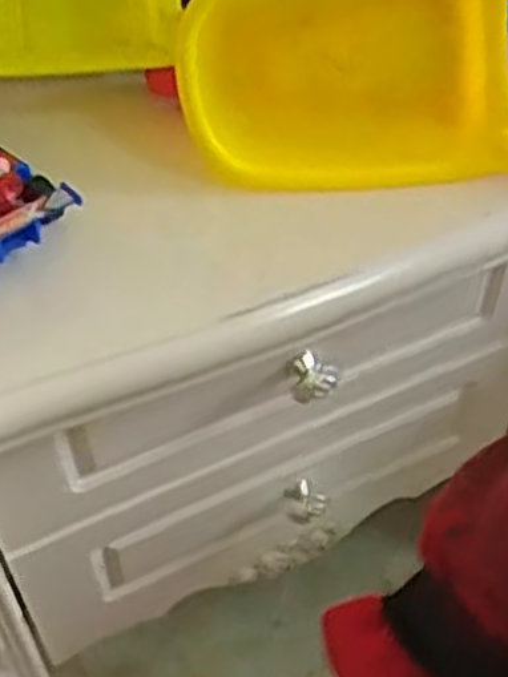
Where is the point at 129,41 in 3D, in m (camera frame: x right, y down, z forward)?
(-0.069, -0.167, 0.573)

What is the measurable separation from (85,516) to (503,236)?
307 millimetres

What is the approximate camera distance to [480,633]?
0.365 metres

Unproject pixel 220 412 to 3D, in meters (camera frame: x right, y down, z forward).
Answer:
(-0.020, 0.046, 0.617)

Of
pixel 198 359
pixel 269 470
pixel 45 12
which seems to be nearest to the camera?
pixel 198 359

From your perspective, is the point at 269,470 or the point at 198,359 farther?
the point at 269,470

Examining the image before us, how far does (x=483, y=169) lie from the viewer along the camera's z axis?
539 millimetres

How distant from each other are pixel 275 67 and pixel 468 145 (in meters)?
0.111

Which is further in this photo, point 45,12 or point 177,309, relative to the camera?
point 45,12

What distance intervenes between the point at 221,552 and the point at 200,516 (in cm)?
6.5

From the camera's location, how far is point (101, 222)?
505 mm

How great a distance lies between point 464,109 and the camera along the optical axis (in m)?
0.535

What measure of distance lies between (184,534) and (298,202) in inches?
11.12

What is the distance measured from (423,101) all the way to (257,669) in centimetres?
64.7

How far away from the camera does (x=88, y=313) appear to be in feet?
1.585

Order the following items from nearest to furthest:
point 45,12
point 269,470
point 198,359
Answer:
point 198,359
point 45,12
point 269,470

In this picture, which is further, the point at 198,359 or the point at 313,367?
the point at 313,367

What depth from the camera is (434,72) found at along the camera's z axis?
0.531m

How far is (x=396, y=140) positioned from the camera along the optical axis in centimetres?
54.7

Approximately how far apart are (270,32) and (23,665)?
454 millimetres

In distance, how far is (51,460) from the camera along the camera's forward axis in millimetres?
593

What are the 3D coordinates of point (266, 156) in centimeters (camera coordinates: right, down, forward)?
(0.7, -9.6, 53.3)

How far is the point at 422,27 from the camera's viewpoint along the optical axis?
20.40 inches
